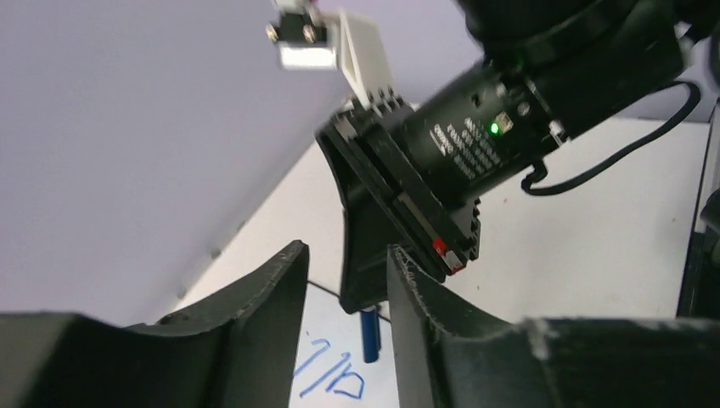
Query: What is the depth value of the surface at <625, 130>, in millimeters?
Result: Roughly 592 mm
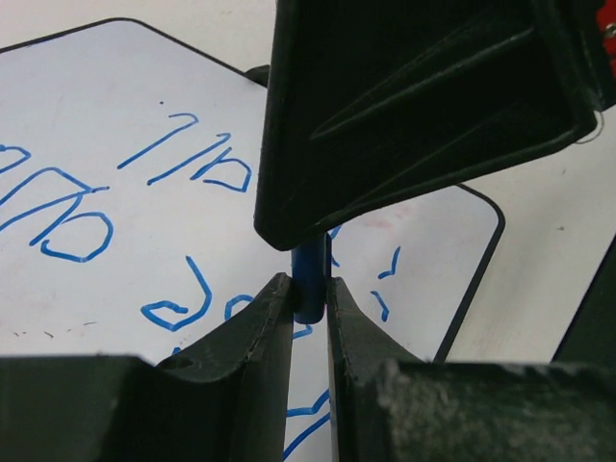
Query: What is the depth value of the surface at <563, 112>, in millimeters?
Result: Roughly 75 mm
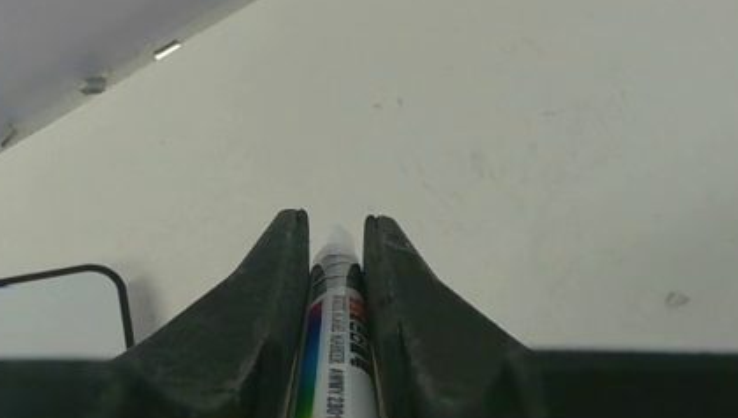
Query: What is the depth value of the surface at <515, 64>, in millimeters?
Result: Roughly 512 mm
